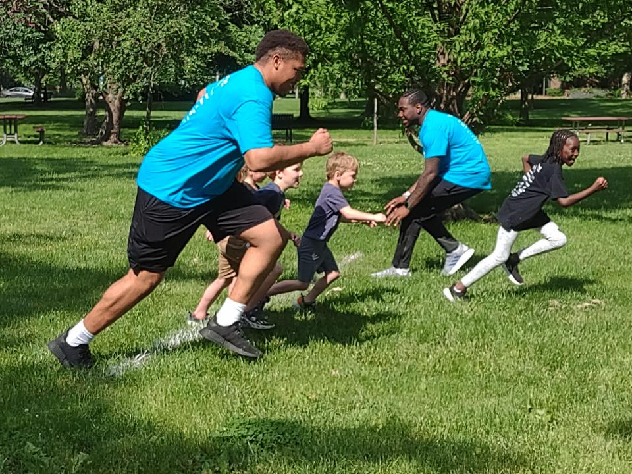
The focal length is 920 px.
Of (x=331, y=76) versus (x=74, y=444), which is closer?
(x=74, y=444)

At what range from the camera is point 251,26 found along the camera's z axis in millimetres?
41281

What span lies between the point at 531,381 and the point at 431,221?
3.66 m

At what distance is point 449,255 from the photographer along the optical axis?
886cm

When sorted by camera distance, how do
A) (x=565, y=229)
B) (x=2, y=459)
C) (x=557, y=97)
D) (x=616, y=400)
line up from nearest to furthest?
(x=2, y=459)
(x=616, y=400)
(x=565, y=229)
(x=557, y=97)

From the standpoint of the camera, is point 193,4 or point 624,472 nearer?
point 624,472

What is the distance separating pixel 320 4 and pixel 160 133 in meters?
13.4

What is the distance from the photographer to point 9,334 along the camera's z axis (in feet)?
20.8

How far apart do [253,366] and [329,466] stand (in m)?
1.56

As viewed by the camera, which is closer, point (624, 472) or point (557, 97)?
point (624, 472)

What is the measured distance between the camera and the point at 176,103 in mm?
74312

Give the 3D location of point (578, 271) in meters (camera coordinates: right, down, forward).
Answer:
(2.54, 0.34, 8.91)

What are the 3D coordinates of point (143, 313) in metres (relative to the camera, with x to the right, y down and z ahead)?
(-1.32, 0.58, 7.04)

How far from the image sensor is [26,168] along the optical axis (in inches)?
767

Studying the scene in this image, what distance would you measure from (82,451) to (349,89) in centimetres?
890

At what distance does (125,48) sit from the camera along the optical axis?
24.5m

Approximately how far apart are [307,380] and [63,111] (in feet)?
173

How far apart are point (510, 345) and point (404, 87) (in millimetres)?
6850

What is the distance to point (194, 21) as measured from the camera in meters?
25.4

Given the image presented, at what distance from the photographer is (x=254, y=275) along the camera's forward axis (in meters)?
5.61

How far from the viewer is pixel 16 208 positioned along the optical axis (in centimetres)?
1305

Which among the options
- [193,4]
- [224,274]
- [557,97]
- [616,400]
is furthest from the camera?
[557,97]

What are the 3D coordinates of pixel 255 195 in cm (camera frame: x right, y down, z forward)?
(-42, -29, 640)
